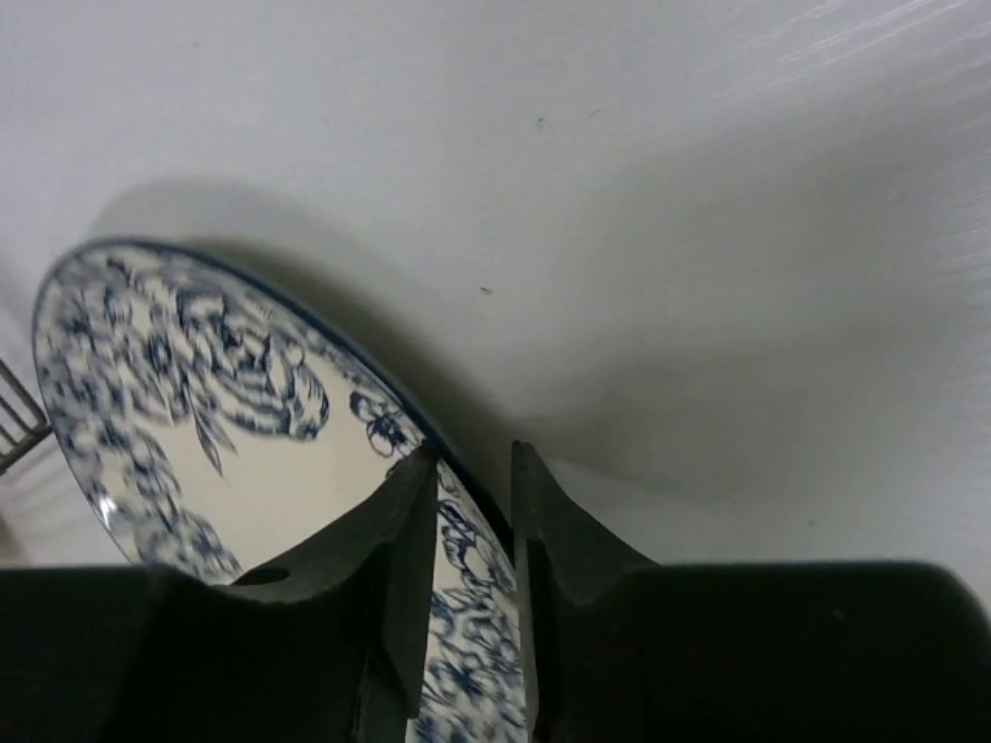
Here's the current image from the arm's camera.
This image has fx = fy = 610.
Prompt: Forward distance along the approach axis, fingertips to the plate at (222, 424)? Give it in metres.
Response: 0.027

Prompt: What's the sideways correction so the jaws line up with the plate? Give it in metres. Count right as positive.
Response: -0.078

